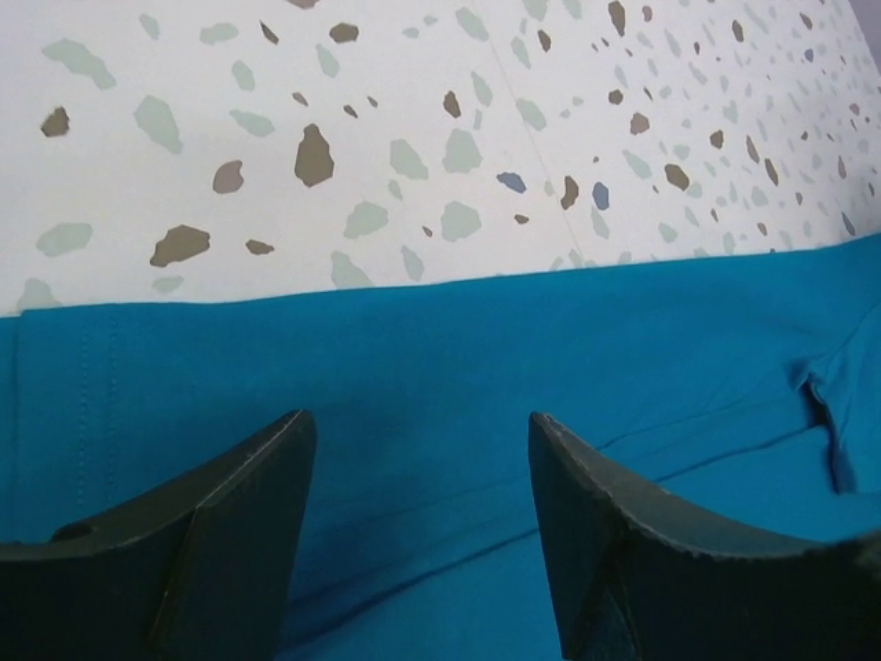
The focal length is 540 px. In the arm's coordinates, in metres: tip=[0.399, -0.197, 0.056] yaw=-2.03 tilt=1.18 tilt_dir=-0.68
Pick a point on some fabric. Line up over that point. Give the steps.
Fabric: at (686, 368)
Where the gripper would land: (370, 435)
Gap right in the image ≈ 0.168 m
Gap up in the image ≈ 0.041 m
Image right, in the arm's axes = (cos(yaw), sin(yaw)) = (cos(-2.03), sin(-2.03)) = (-0.443, -0.896)
Image up, in the arm's axes = (-sin(yaw), cos(yaw)) = (0.896, -0.443)
Move = gap right * image right + gap up * image up = 0.168 * (-0.443, -0.896) + 0.041 * (0.896, -0.443) = (-0.038, -0.169) m
New position = tip + move = (0.399, -0.197) + (-0.038, -0.169) = (0.361, -0.366) m
Distance to move = sqrt((-0.038)^2 + (-0.169)^2) = 0.173 m
Lined up before moving (within 0.02 m)? 0.173 >= 0.02, so no
